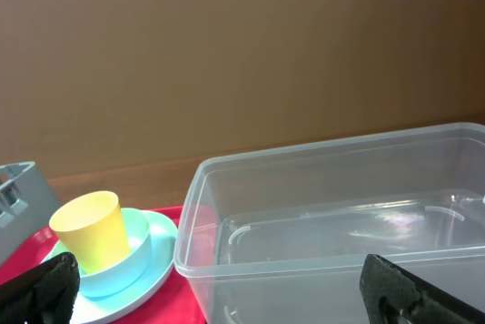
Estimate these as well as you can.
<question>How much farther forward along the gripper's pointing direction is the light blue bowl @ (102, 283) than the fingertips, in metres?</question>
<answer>roughly 0.157 metres</answer>
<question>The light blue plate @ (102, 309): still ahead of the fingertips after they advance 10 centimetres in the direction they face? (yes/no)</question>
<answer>yes</answer>
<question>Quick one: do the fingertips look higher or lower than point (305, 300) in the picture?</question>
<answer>higher</answer>
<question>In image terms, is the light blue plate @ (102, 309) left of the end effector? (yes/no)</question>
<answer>yes</answer>
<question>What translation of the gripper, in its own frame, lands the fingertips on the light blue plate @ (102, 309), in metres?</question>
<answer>left by 0.126 metres, down by 0.204 metres, forward by 0.145 metres</answer>
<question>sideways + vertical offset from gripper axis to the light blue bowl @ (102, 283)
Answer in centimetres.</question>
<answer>left by 12.7 centimetres, down by 17.9 centimetres</answer>
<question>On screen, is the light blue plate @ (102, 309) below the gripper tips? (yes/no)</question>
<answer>yes</answer>
